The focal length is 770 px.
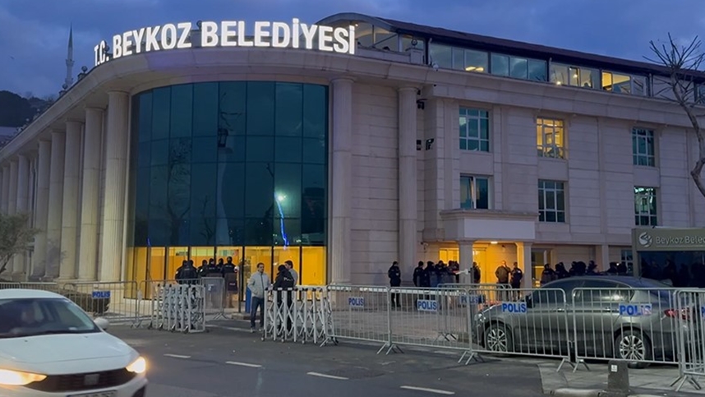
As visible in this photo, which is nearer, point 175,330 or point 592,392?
point 592,392

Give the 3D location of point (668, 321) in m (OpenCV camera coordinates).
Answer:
(5.14, 2.00, 12.58)

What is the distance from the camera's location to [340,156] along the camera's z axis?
30698 mm

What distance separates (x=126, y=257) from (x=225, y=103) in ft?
26.7

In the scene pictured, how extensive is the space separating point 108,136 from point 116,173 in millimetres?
1758

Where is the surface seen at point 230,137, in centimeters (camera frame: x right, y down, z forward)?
(-486, -243, 3068)

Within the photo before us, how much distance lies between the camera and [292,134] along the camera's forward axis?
30870 millimetres

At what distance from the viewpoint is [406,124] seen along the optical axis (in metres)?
32.3

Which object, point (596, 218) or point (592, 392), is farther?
point (596, 218)

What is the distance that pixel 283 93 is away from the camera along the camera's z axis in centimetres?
3101

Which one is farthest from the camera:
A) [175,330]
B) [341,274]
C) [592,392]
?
[341,274]

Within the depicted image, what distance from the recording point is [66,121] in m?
40.9

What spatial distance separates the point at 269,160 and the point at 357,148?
3684 mm

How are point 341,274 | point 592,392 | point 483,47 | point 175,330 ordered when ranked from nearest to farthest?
point 592,392
point 175,330
point 341,274
point 483,47

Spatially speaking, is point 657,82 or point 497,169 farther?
point 657,82

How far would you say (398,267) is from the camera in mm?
30258

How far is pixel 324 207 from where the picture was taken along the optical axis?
31022 mm

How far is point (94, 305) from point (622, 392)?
18108 mm

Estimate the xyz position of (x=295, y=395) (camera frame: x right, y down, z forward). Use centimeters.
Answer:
(-77, 267, 1059)

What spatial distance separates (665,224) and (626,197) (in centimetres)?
279

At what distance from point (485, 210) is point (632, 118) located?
10996 mm

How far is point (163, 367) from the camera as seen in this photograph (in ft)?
44.1

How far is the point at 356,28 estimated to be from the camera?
1433 inches
